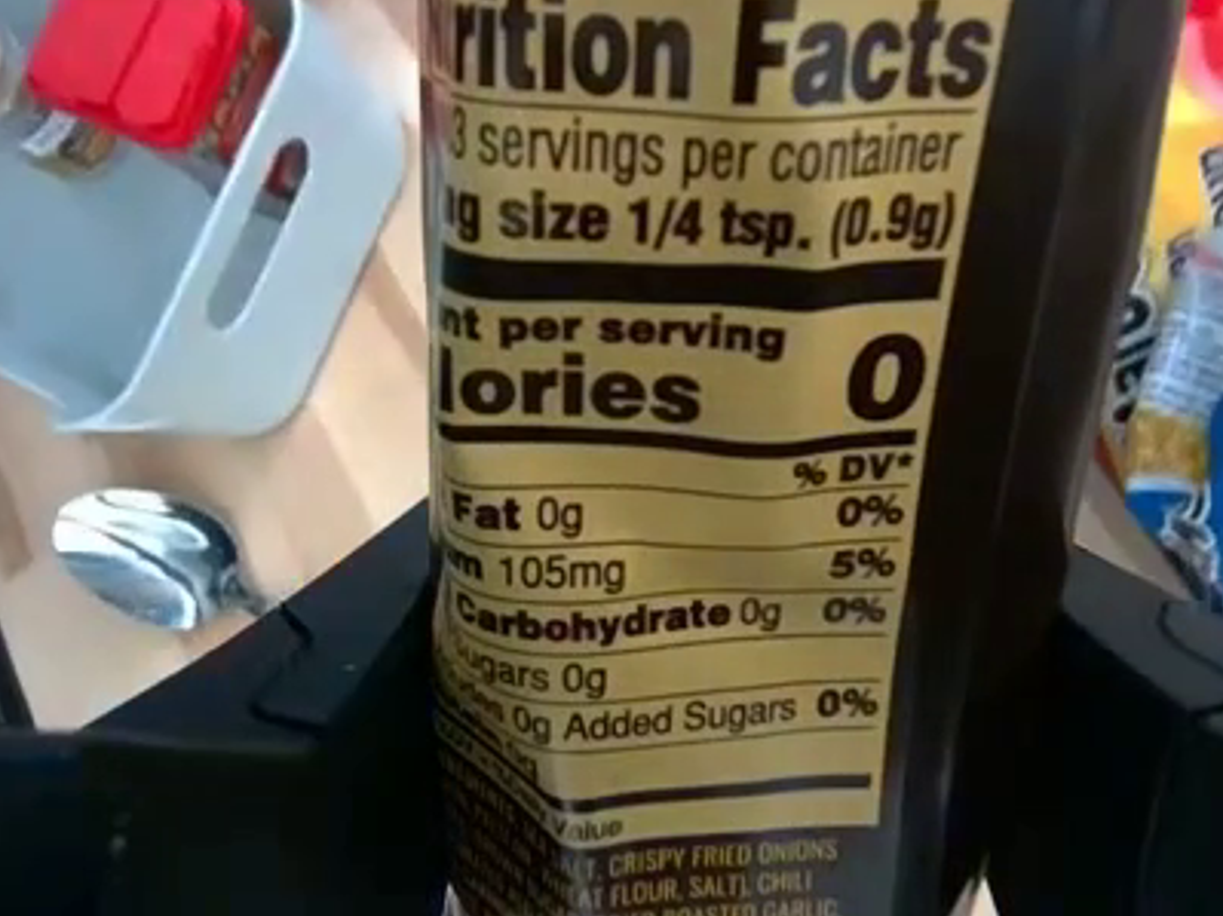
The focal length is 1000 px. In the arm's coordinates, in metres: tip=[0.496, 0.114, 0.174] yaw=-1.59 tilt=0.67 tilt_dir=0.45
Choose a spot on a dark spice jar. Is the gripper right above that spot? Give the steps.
Dark spice jar: pixel (746, 399)
Where the gripper would land: (712, 529)
Error right in the picture: about 0.016 m
Error up in the picture: about 0.004 m
Picture right, in the arm's axes = (cos(yaw), sin(yaw)) = (cos(-1.59), sin(-1.59)) = (-0.019, -1.000)
Picture up, in the arm's axes = (-sin(yaw), cos(yaw)) = (1.000, -0.019)
Move = error right * picture right + error up * picture up = 0.016 * (-0.019, -1.000) + 0.004 * (1.000, -0.019) = (0.004, -0.016) m
Goal = tip + move = (0.496, 0.114) + (0.004, -0.016) = (0.500, 0.098) m
Length of the move = sqrt(0.004^2 + (-0.016)^2) = 0.016 m
Lined up (within 0.02 m)? 0.016 < 0.02, so yes
